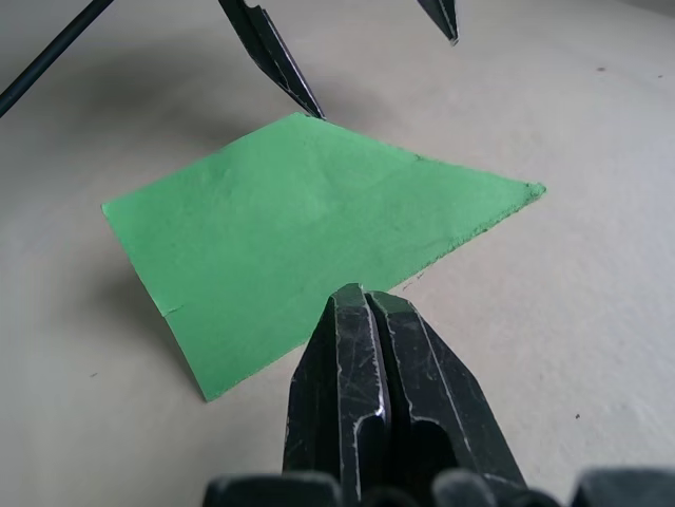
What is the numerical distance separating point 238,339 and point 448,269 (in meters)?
0.075

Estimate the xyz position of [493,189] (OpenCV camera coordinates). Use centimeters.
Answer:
(6.1, -2.4, 16.3)

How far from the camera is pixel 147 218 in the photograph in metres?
0.138

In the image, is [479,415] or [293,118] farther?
[293,118]

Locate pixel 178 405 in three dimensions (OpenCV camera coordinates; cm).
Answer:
(-5.1, 5.0, 13.1)

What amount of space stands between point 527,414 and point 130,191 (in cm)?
18.4

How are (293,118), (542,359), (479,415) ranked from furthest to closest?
(293,118)
(542,359)
(479,415)

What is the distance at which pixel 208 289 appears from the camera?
5.41 inches

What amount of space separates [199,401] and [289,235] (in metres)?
0.062

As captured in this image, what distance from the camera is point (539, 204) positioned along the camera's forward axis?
15.9 cm

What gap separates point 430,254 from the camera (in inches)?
5.80

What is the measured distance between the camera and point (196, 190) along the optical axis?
14.5cm

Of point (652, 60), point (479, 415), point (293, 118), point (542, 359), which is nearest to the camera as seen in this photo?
point (479, 415)

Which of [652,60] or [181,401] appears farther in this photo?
[652,60]

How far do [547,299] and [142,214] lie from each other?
138 millimetres

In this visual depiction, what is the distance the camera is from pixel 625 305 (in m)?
0.131

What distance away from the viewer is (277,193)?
152mm

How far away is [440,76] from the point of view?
21.7 cm

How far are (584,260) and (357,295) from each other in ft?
0.335

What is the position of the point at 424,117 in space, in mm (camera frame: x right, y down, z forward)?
(42, -64, 200)

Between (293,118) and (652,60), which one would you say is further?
(652,60)

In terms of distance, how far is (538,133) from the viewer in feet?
0.599

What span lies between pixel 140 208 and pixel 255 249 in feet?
0.134
